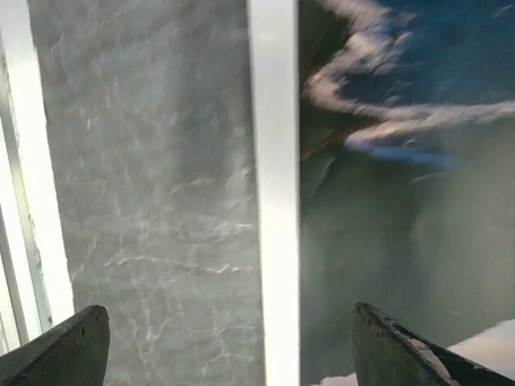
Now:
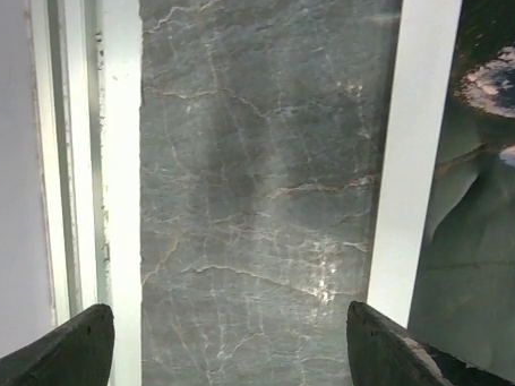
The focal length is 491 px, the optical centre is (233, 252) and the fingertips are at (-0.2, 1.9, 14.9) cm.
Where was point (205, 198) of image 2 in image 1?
[115, 199]
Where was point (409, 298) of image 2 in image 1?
[296, 266]
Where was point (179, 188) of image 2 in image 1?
[91, 193]
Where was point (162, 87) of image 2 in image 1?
[63, 106]
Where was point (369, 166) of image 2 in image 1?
[247, 158]
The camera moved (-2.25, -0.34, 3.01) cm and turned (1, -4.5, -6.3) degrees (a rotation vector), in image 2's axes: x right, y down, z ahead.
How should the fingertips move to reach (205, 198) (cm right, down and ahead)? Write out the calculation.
Same point in image 1: (115, 199)
Lens distortion: small
Without the rotation = (115, 199) rotated by (-1, 4.5, 6.3) degrees = (161, 198)
Shift in x = 161 - 205 = -44 px
Pixels from centre = 161 - 233 = -72 px
Depth = (focal length * move right - pixels from centre * move ahead) / shift = (491 * (-2.25) - (-72) * 3.01) / (-44) = (-1104.75 - (-216.72)) / (-44) = -888.03 / (-44) = 20.2 cm
Right of the camera = (x - centre x) * depth / focal length = (205 - 233) * 20.2 / 491 = -1.2 cm
Down from the camera = (y - centre y) * depth / focal length = (198 - 252) * 20.2 / 491 = -2.2 cm
From the fingertips = (right, down, depth) - fingertips = (-1.2, -2.2, 20.2) - (-0.2, 1.9, 14.9) = (-1.0, -4.1, 5.3) cm
Is that point where the fingertips would close? no
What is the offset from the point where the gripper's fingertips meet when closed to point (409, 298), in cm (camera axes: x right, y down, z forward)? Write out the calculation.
Same point in image 1: (296, 266)
Lens distortion: small
Without the rotation = (296, 266) rotated by (-1, 4.5, 6.3) degrees = (333, 284)
Shift in x = 333 - 409 = -76 px
Pixels from centre = 333 - 233 = 100 px
Depth = (focal length * move right - pixels from centre * move ahead) / shift = (491 * (-2.25) - 100 * 3.01) / (-76) = (-1104.75 - 301) / (-76) = -1405.75 / (-76) = 18.5 cm
Right of the camera = (x - centre x) * depth / focal length = (409 - 233) * 18.5 / 491 = 6.6 cm
Down from the camera = (y - centre y) * depth / focal length = (298 - 252) * 18.5 / 491 = 1.7 cm
From the fingertips = (right, down, depth) - fingertips = (6.6, 1.7, 18.5) - (-0.2, 1.9, 14.9) = (6.8, -0.2, 3.6) cm
Is that point where the fingertips would close? no
